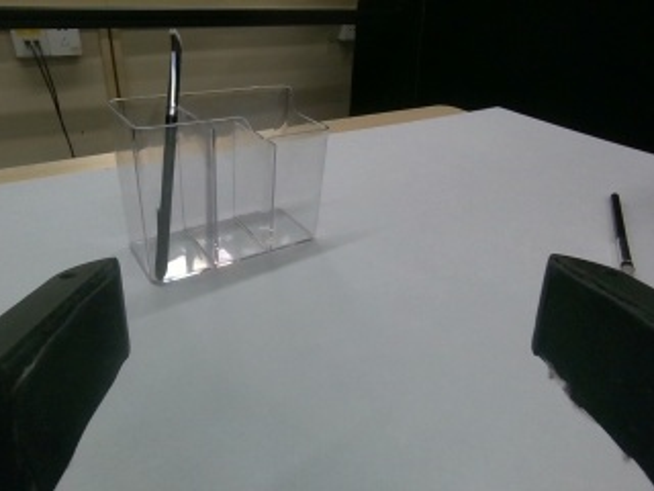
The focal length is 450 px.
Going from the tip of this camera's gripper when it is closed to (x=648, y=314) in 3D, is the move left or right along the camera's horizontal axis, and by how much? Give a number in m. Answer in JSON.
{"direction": "right", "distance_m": 0.050}

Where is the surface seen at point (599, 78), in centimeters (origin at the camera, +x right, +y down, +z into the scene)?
(62.0, -38.2, 106.9)

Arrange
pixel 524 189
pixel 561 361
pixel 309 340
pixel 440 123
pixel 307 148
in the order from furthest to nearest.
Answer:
pixel 440 123, pixel 524 189, pixel 307 148, pixel 309 340, pixel 561 361

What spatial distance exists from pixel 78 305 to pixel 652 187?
0.573m

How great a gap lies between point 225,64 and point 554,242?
1.478m

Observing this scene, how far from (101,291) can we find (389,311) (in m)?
0.219

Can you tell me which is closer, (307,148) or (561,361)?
(561,361)

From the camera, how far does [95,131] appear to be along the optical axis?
137.8 centimetres

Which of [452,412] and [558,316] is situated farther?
[452,412]

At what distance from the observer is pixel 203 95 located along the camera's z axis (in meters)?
0.289

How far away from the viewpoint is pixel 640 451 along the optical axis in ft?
0.240

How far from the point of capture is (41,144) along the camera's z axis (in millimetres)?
1289

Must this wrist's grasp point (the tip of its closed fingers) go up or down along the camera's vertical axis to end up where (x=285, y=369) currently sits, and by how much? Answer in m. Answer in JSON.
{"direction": "down", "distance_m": 0.056}

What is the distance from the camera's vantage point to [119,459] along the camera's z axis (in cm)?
17.5

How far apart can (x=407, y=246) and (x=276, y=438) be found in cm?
19.2

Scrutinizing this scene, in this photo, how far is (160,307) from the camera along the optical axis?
10.04 inches

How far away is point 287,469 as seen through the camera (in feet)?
0.597

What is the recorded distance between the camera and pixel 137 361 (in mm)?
219

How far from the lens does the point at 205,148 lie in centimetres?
24.3

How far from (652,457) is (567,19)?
1286 millimetres

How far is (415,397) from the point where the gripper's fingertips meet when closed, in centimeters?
13.5

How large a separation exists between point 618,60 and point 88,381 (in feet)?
4.095

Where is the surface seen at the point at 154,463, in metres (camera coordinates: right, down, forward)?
(-0.071, 0.090, 0.176)

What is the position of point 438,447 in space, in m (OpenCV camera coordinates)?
(0.049, 0.089, 0.201)

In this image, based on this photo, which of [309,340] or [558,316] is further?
[309,340]

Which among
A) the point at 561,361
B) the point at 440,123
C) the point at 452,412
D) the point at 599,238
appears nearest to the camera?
the point at 561,361

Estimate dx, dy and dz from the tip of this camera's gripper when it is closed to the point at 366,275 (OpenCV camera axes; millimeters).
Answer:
(27, 13, 193)
